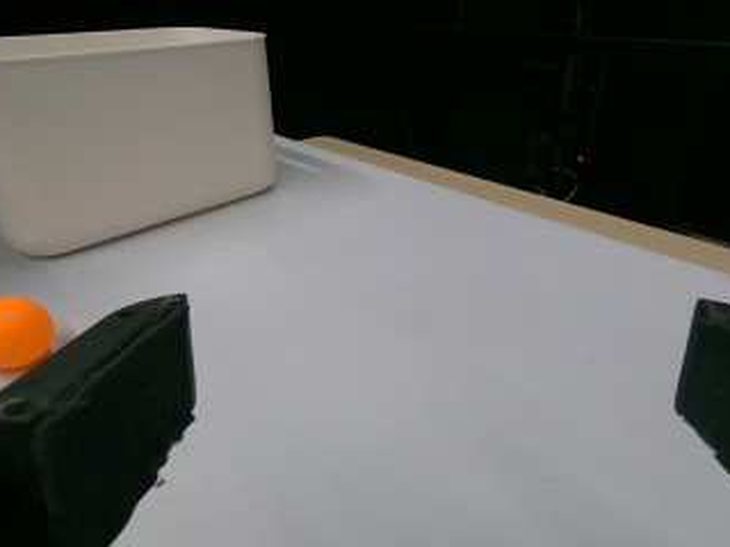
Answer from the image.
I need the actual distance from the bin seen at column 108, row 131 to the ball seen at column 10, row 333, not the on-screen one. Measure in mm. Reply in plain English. They're about 185 millimeters apart.
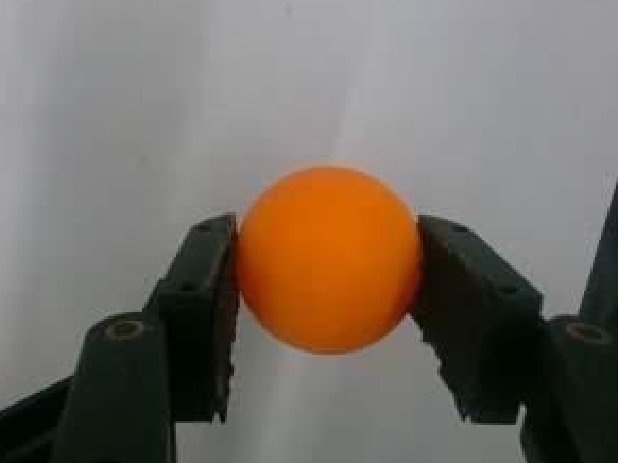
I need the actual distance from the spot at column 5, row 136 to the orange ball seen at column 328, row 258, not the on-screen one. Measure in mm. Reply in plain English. They're about 152 millimeters apart.
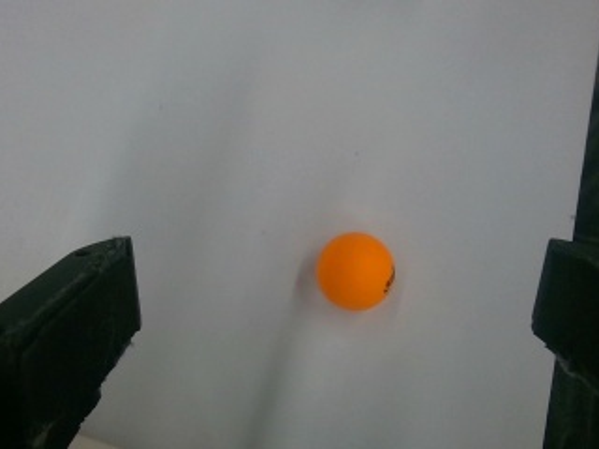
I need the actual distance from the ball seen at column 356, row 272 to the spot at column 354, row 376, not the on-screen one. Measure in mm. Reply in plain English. They're about 66 millimeters apart.
